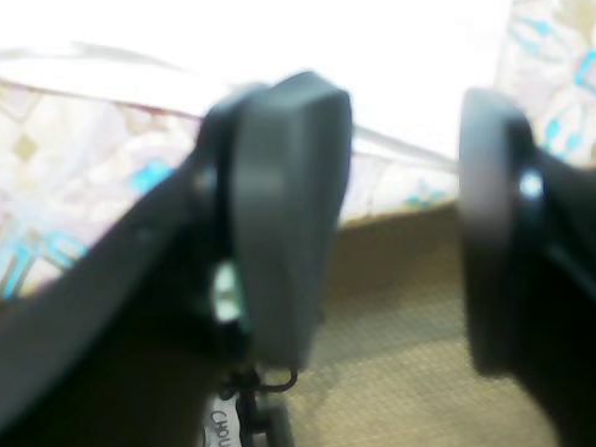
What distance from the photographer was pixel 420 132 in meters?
0.209

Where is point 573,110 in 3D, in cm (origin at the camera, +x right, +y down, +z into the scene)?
(8.8, -3.6, 20.2)

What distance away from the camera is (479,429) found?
913 mm

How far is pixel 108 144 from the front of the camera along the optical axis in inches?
8.87

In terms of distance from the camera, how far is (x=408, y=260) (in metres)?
0.938

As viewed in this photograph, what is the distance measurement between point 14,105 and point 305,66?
97 mm

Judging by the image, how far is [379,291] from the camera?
0.942 m

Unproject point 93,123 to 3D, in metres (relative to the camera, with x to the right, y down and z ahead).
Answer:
(-0.066, -0.033, 0.226)

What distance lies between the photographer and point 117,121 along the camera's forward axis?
0.225m

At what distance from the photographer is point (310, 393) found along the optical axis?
95.5cm

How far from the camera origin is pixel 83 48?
0.744 ft

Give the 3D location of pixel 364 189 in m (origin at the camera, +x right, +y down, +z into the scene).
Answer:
(0.022, -0.011, 0.212)

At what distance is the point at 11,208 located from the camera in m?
0.230
